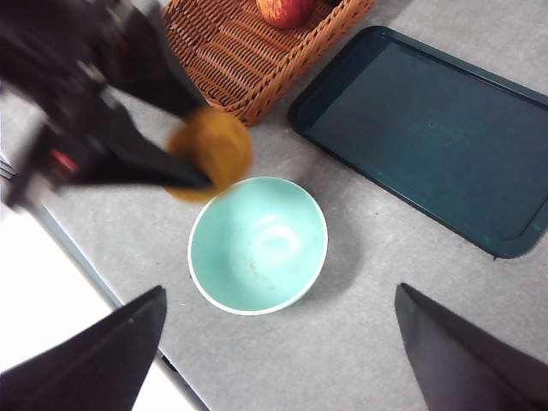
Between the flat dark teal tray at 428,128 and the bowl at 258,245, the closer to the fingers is the bowl.
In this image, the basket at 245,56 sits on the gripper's left.
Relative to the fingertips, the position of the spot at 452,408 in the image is lower.
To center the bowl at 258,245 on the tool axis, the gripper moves 23 millimeters left and 102 millimeters down.
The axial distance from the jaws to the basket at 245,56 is 400 millimeters.
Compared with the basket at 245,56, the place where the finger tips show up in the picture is lower.
